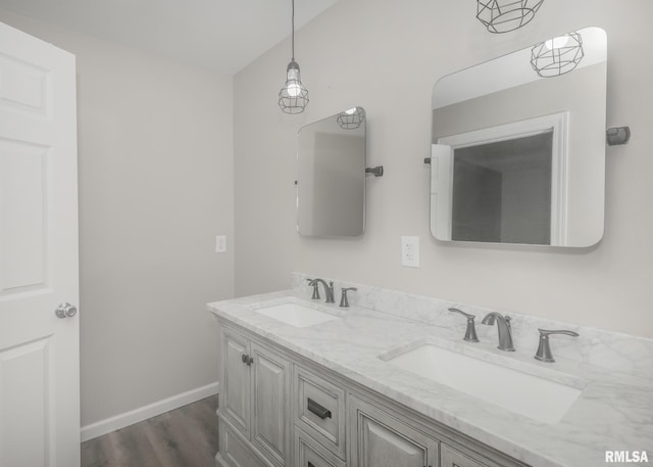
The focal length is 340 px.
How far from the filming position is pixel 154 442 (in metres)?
2.09

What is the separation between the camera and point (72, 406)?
162 centimetres

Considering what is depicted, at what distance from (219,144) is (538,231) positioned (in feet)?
7.60

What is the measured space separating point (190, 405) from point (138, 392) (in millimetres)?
389

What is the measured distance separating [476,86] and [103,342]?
8.29ft

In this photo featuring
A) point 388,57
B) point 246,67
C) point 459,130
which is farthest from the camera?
point 246,67

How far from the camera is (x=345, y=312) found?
5.34ft

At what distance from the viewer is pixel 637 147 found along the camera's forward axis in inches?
38.2

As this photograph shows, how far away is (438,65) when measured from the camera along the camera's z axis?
1422 mm

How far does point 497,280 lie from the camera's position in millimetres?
1259

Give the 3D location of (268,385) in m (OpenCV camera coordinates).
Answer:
(-0.24, 0.63, 1.39)

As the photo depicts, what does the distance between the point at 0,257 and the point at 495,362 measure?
193 cm

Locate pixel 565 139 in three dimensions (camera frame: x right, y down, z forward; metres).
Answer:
(0.76, -0.30, 1.07)

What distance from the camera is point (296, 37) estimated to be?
213 centimetres

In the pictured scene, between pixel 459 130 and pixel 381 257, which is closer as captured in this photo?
pixel 459 130

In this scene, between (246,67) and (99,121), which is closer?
(99,121)

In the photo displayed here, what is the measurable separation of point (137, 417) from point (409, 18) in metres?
2.86

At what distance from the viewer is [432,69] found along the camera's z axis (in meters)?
1.44

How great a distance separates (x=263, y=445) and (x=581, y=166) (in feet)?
5.16

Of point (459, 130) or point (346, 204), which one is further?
point (346, 204)

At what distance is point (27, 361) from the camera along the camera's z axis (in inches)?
56.9

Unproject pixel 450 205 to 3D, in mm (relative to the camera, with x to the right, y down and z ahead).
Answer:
(501, -111, 1367)

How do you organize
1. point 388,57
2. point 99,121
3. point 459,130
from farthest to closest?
1. point 99,121
2. point 388,57
3. point 459,130
